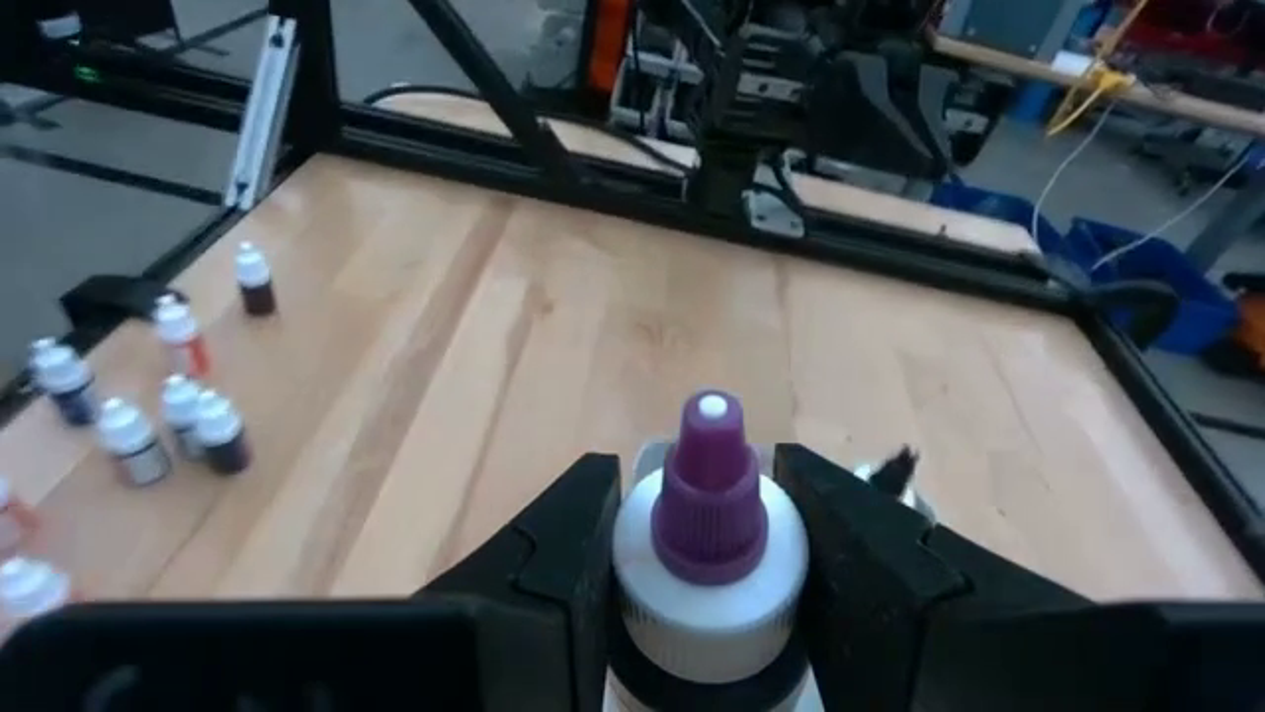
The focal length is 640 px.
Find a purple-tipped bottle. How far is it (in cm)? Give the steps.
Pixel: (708, 527)
Edges: (710, 392), (710, 584)
Apparent span = 584 − 392 = 192 px
Actual span ≈ 2.3 cm
Distance from the camera = focal length × actual span / apparent span = 640 × 2.3 / 192 = 7.7 cm
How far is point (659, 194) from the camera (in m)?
0.598
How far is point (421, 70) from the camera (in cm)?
274.6
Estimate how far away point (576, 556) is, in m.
0.068
